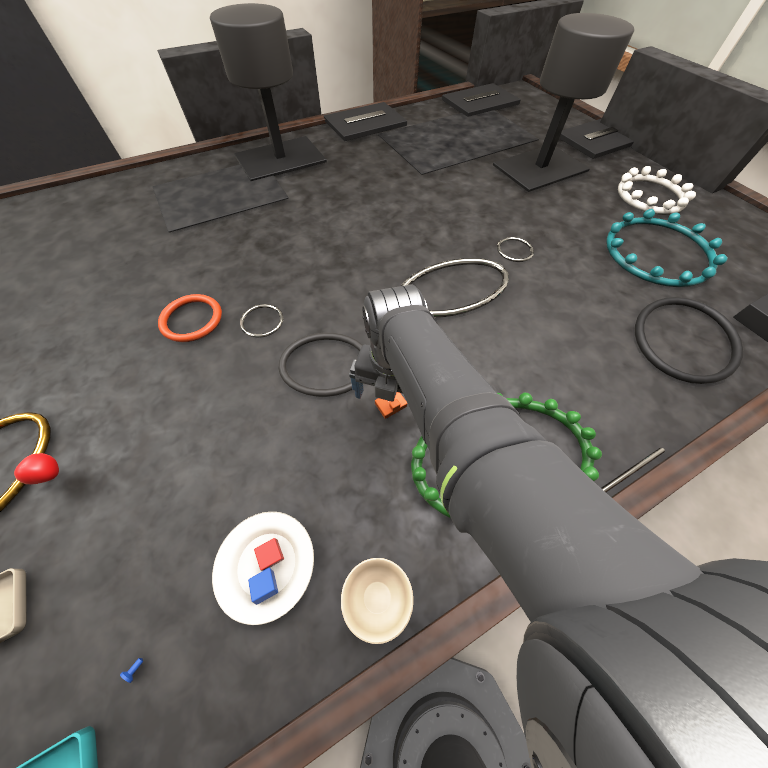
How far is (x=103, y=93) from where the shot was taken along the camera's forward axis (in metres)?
2.188

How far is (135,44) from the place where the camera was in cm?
209.7

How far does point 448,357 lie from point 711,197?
4.454 feet

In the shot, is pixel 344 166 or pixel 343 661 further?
pixel 344 166

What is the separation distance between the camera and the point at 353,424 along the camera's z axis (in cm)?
64.4

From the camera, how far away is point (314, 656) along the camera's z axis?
0.466 meters

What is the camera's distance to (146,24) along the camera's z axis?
2.058 m

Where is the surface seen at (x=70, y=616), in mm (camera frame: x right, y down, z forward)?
(-455, 338, 486)

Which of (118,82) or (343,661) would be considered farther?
(118,82)

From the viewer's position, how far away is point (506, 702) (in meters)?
0.977

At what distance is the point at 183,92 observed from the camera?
1076mm

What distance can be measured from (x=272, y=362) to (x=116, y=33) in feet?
9.257

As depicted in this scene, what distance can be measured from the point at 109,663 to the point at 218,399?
0.412 metres

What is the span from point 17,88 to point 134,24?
0.782m

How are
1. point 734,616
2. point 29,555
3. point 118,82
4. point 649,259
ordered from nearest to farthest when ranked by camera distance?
point 734,616, point 29,555, point 649,259, point 118,82

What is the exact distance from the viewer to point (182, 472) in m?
0.594

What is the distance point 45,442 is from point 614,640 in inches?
33.59

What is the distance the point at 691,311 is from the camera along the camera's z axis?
0.801 metres

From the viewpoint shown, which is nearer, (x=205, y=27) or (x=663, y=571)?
(x=663, y=571)

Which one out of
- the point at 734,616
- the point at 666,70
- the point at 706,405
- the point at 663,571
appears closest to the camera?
the point at 734,616

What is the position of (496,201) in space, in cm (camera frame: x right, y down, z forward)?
(34.3, -55.7, 102.2)

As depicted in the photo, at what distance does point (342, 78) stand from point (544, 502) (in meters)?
3.680

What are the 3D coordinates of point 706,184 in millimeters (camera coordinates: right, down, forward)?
(1018, -630, 1057)
